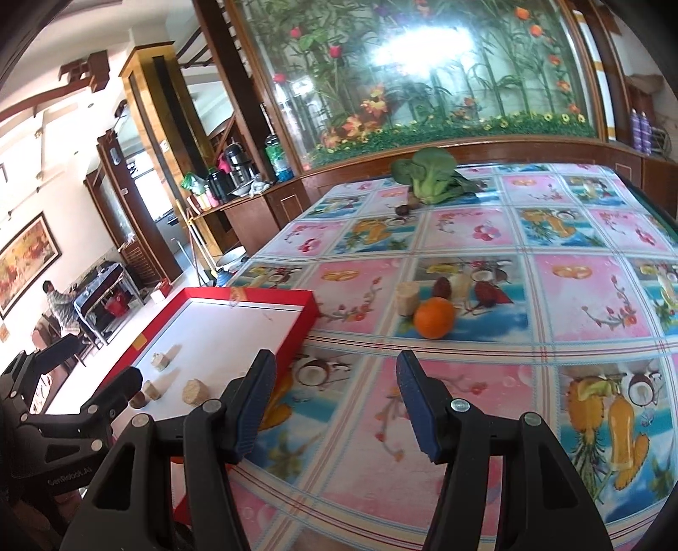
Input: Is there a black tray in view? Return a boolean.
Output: False
